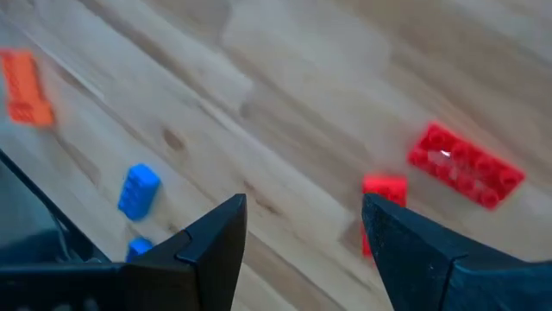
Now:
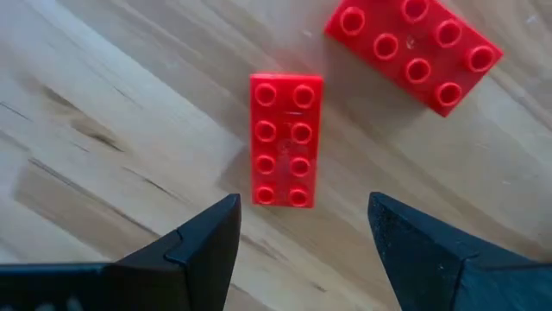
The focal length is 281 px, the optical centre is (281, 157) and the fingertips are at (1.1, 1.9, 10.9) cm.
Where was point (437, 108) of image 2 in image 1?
[483, 207]
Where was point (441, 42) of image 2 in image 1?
[479, 172]
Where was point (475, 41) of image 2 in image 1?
[503, 171]
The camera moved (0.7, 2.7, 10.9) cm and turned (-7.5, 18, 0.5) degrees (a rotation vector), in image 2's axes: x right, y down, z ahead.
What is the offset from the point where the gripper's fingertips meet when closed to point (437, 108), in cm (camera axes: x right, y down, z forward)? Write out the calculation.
Same point in image 1: (483, 207)
Lens distortion: small
Corrected for the turn = (483, 207) rotated by (7.5, -18, -0.5) degrees = (369, 164)
Shift in x = 369 - 437 = -68 px
Pixels from centre = 369 - 281 = 88 px
Depth = (focal length * move right - pixels from centre * move ahead) / shift = (281 * 0.7 - 88 * 10.9) / (-68) = (196.7 - 959.2) / (-68) = -762.5 / (-68) = 11.2 cm
Right of the camera = (x - centre x) * depth / focal length = (437 - 281) * 11.2 / 281 = 6.2 cm
Down from the camera = (y - centre y) * depth / focal length = (108 - 157) * 11.2 / 281 = -2.0 cm
Offset = (right, down, depth) - fingertips = (6.2, -2.0, 11.2) - (1.1, 1.9, 10.9) = (5.1, -3.9, 0.3) cm
Between the fingers? no
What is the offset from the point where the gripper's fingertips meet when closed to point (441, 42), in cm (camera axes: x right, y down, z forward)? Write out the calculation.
Same point in image 1: (479, 172)
Lens distortion: small
Corrected for the turn = (479, 172) rotated by (7.5, -18, -0.5) degrees = (368, 134)
Shift in y = 134 - 42 = 92 px
Pixels from centre = 134 - 157 = -23 px
Depth = (focal length * move down - pixels from centre * move ahead) / shift = (281 * 2.7 - (-23) * 10.9) / 92 = (758.7 - (-250.7)) / 92 = 1009.4 / 92 = 11.0 cm
Right of the camera = (x - centre x) * depth / focal length = (441 - 281) * 11.0 / 281 = 6.3 cm
Down from the camera = (y - centre y) * depth / focal length = (42 - 157) * 11.0 / 281 = -4.5 cm
Offset = (right, down, depth) - fingertips = (6.3, -4.5, 11.0) - (1.1, 1.9, 10.9) = (5.2, -6.4, 0.1) cm
Between the fingers? no
